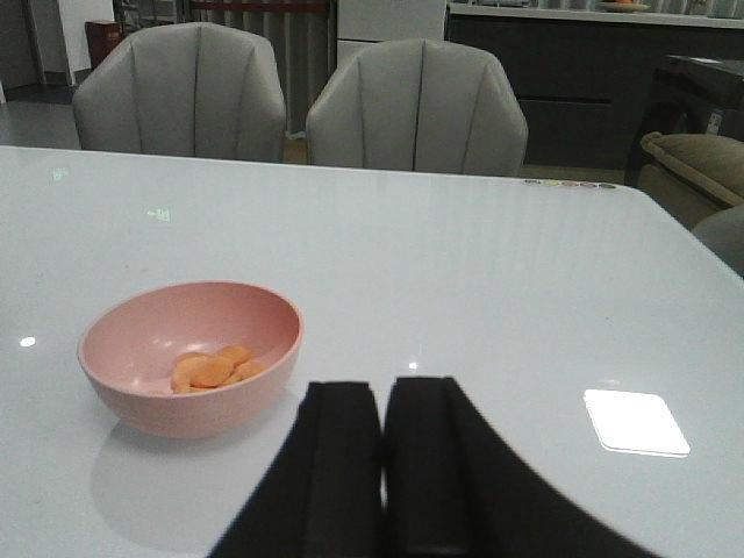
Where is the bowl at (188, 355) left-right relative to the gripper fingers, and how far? 13.0 cm left.
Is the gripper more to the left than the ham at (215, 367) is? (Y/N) N.
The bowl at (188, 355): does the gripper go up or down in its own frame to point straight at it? Down.
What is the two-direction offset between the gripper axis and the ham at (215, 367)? 10.7 cm left, 12.8 cm down.
